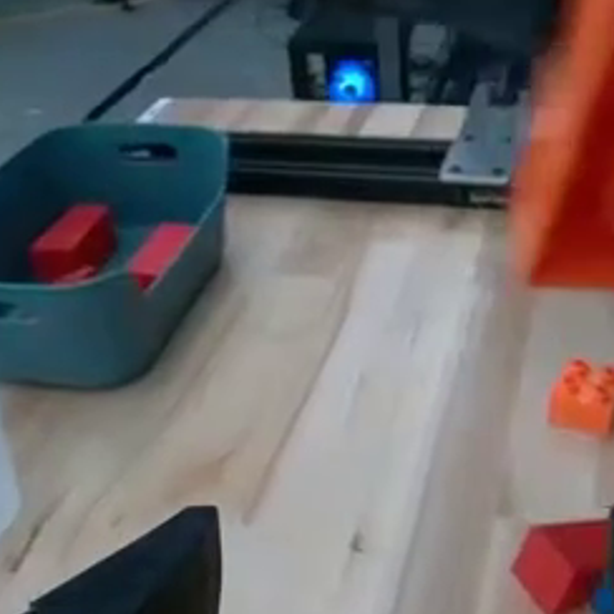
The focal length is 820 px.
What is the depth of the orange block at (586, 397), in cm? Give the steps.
Actual size ≈ 3.3 cm
Opposite edges: (580, 429), (593, 368)
Size in pixels = √((593 - 580)² + (429 - 368)²) = 62 px
Distance = focal length · actual size / size in pixels = 820 · 3.3 / 62 = 43.6 cm
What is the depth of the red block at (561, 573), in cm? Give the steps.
Actual size ≈ 3.6 cm
Opposite edges: (558, 525), (565, 613)
Size in pixels = √((565 - 558)² + (613 - 525)²) = 88 px
Distance = focal length · actual size / size in pixels = 820 · 3.6 / 88 = 33.5 cm
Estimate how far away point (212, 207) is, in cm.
52.1
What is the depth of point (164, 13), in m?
3.71
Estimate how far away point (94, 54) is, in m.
3.44
